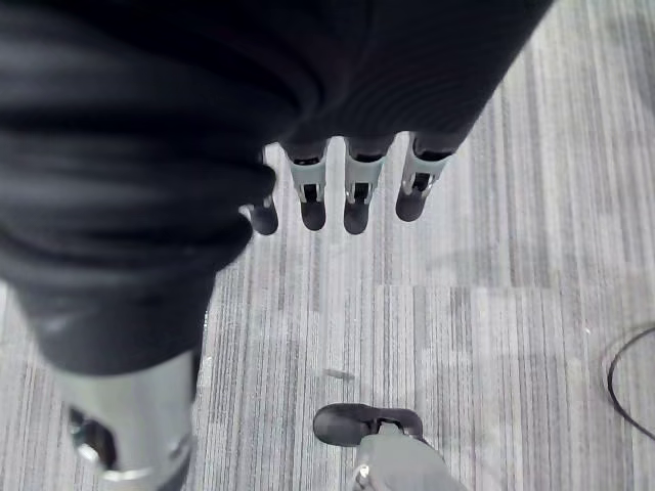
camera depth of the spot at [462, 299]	584 mm
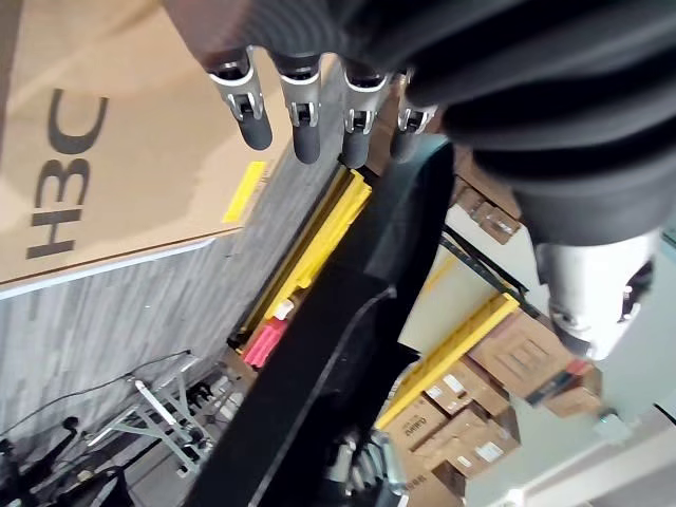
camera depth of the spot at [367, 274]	195 mm
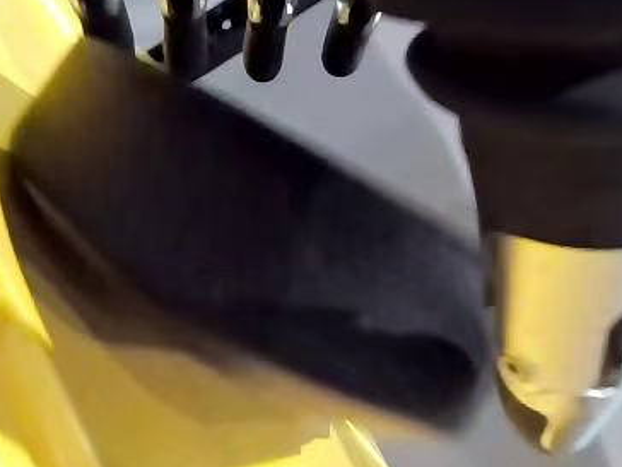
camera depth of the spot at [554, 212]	70 mm
